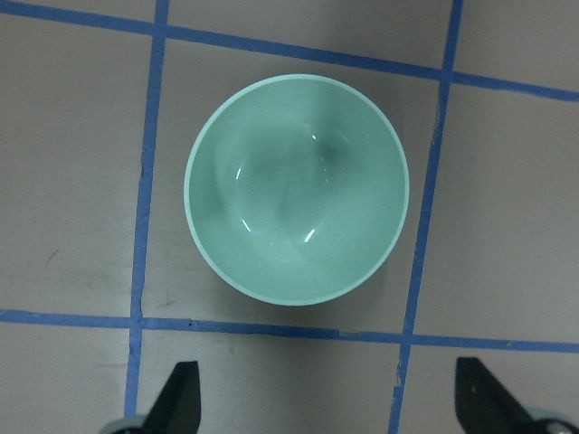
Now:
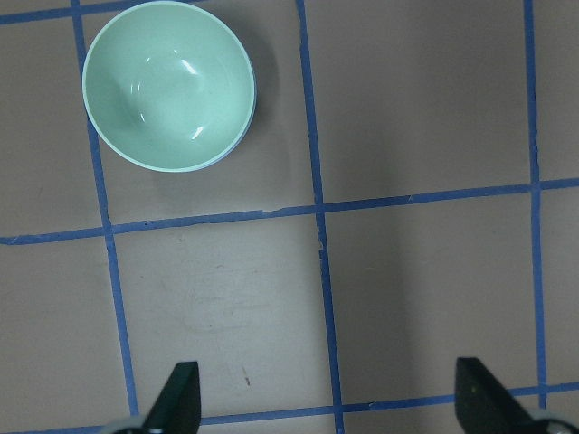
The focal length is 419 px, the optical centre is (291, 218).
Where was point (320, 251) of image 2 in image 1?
[395, 388]
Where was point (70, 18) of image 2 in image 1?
[148, 37]
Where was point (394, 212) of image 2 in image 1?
[487, 357]
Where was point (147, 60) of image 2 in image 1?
[251, 127]
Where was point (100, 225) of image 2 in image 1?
[127, 315]
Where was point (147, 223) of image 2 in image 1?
[191, 323]
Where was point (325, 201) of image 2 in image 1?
[415, 332]
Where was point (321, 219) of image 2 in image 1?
[406, 351]
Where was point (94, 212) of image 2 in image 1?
[122, 298]
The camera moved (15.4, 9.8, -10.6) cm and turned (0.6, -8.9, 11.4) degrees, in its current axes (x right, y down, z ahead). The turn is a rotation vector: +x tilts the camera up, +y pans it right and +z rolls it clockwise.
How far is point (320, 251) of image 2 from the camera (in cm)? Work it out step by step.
Match in image 1: (395, 388)
Lens distortion: small
With the camera's turn undone = (395, 388) rotated by (-0.6, 8.9, -11.4) degrees = (503, 371)
Shift in x = 503 − 320 = 183 px
Pixels from centre = 503 − 291 = 212 px
Depth = (focal length × move right − pixels from centre × move ahead) / shift = (419 × 15.4 − 212 × (-10.6)) / 183 = (6452.6 − (-2247.2)) / 183 = 8699.8 / 183 = 47.5 cm
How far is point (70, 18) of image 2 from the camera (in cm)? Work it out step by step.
Match in image 1: (148, 37)
Lens distortion: small
With the camera's turn undone = (148, 37) rotated by (-0.6, 8.9, -11.4) degrees = (187, 74)
Shift in x = 187 − 70 = 117 px
Pixels from centre = 187 − 291 = -104 px
Depth = (focal length × move right − pixels from centre × move ahead) / shift = (419 × 15.4 − (-104) × (-10.6)) / 117 = (6452.6 − 1102.4) / 117 = 5350.2 / 117 = 45.7 cm
